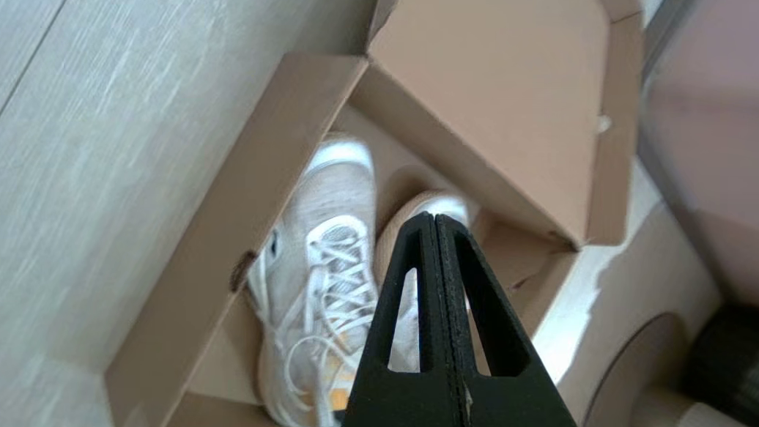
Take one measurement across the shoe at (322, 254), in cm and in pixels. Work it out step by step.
True size ~ 25.2 cm
Endpoints: (274, 419), (356, 139)
Apparent size = sqrt((356 - 274)**2 + (419 - 139)**2) = 292 px
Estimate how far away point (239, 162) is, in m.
0.341
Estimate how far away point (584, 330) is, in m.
0.751
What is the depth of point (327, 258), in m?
0.373
